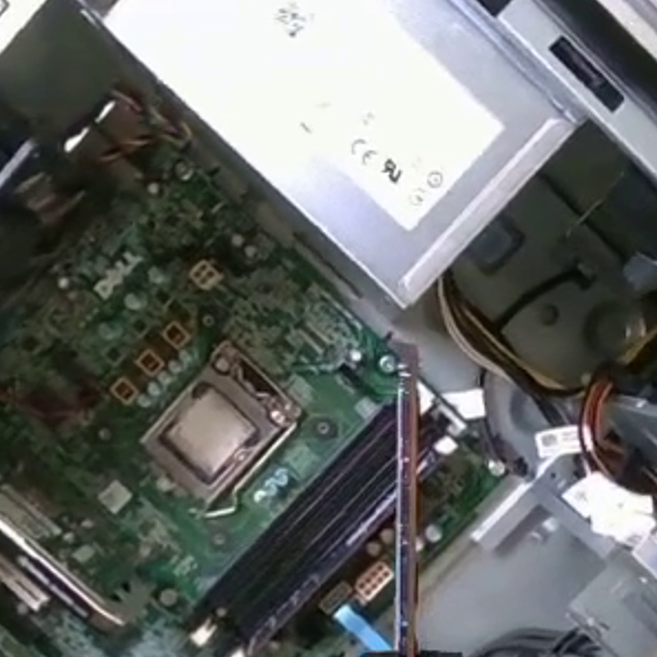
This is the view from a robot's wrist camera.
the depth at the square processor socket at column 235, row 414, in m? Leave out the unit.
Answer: 0.417
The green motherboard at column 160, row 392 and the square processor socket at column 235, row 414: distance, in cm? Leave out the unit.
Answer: 3.7
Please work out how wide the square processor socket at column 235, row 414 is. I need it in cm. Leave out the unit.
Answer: 6.8
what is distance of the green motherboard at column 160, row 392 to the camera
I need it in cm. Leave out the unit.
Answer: 41.4
